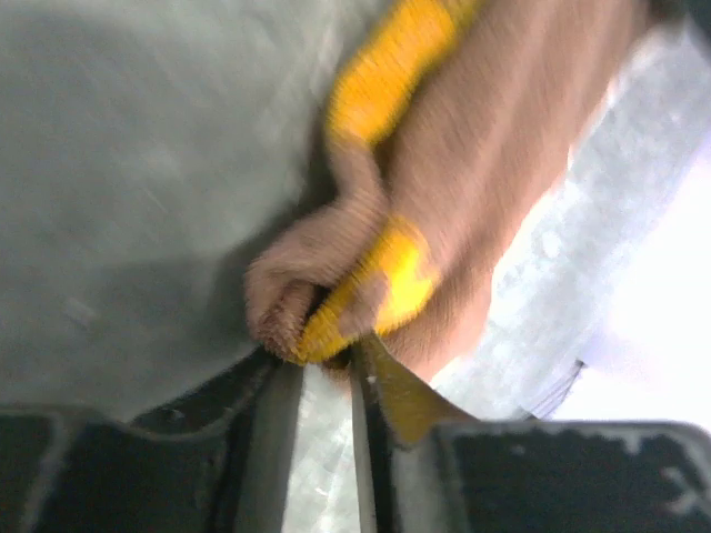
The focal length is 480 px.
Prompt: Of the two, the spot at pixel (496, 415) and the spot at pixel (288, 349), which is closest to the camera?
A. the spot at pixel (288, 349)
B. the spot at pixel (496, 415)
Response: A.

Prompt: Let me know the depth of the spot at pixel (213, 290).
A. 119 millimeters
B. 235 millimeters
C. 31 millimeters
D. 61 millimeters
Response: A.

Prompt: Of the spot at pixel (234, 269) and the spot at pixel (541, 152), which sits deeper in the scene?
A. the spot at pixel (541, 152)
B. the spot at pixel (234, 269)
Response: A.

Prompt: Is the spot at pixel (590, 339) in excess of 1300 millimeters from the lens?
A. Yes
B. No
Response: B.

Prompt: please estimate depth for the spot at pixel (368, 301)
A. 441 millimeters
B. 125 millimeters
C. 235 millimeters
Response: B.

